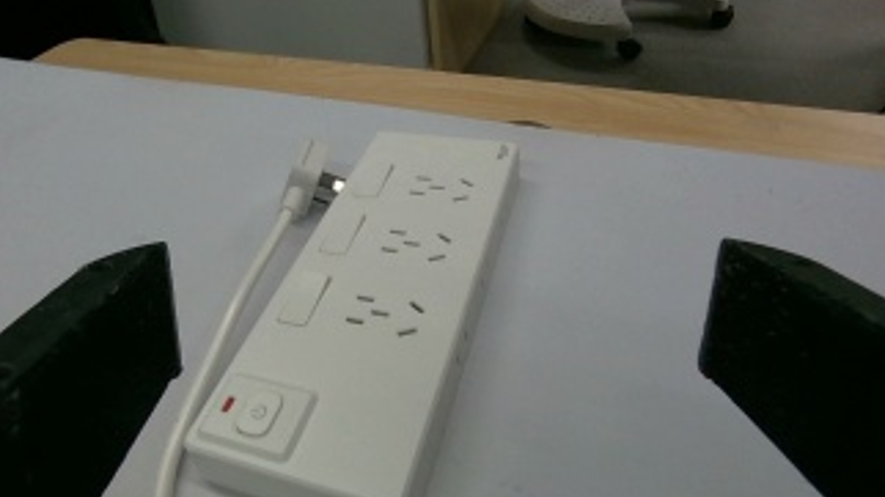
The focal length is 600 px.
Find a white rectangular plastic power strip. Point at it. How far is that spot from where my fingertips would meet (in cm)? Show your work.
Where the fingertips would meet: at (433, 259), depth ≈ 11.2 cm
White rectangular plastic power strip: at (317, 432), depth ≈ 21.4 cm
Forward = object depth - fingertip depth = 21.4 - 11.2 = 10.2 cm
Right of the fingertips ≈ -3.4 cm
Down from the fingertips ≈ 6.8 cm
Total distance = sqrt(forward^2 + right^2 + down^2) = sqrt(10.2^2 + (-3.4)^2 + 6.8^2) = 12.7 cm
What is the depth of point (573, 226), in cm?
31.6
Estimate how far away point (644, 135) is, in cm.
40.5
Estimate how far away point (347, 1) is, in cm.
161.0
